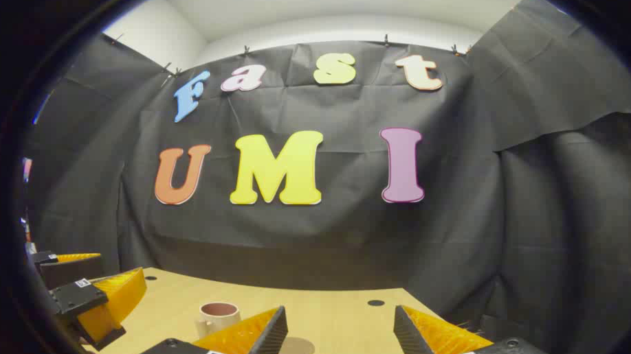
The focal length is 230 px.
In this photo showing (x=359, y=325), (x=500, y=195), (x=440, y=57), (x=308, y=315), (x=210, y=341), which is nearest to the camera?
(x=210, y=341)

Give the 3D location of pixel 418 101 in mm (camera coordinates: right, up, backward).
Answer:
(423, 388, -836)

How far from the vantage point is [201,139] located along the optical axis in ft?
3.164

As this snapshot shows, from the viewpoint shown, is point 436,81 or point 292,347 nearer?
point 292,347

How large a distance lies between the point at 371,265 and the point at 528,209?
61.7 centimetres

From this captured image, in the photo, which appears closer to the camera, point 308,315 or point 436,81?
point 308,315

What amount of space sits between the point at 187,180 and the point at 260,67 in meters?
0.763

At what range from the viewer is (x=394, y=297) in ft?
1.832

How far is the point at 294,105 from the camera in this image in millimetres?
932

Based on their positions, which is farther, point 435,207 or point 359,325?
point 435,207

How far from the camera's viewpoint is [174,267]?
762 millimetres

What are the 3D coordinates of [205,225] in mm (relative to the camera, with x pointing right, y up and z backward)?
(-443, -198, -788)

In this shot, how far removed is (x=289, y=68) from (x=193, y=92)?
634mm

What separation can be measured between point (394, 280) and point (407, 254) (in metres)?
0.119

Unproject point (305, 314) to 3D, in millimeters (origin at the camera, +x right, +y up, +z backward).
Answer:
(-38, -396, -467)

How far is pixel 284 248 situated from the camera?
716 mm

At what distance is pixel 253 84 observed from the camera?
101.8cm

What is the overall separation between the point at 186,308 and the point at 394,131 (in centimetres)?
94.7

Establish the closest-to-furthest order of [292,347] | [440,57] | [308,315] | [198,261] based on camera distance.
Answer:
1. [292,347]
2. [308,315]
3. [198,261]
4. [440,57]

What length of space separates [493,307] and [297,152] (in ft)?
3.387

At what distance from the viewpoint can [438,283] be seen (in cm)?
59.4

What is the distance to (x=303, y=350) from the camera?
28.8cm

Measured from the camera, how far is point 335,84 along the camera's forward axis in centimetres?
94.6
